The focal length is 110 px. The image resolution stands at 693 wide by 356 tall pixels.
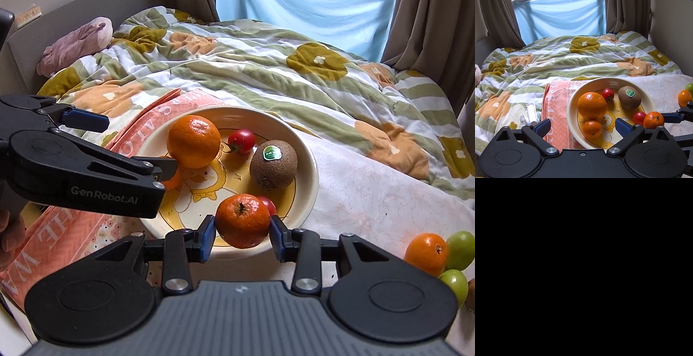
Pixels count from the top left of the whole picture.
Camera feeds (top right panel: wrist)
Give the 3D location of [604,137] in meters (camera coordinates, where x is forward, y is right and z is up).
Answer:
(0.196, 0.043, -0.097)

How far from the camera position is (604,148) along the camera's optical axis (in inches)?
6.97

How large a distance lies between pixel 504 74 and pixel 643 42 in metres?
1.328

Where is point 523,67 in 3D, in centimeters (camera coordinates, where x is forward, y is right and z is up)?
(75.5, -48.9, 18.2)

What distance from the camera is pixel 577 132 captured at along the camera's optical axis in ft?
0.625

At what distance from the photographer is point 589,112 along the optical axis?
0.195 m

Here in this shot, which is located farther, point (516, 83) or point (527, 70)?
point (527, 70)

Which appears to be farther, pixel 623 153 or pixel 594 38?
pixel 594 38

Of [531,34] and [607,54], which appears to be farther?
[531,34]

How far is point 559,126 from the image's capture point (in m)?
0.227

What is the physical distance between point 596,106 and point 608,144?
0.080 meters

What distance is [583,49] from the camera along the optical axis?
2.796 ft

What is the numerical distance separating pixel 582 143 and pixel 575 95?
4.47 inches

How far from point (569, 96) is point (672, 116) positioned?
24.9cm

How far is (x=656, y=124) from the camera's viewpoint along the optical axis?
0.132m

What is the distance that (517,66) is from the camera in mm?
754

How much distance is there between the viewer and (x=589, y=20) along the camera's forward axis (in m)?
1.221
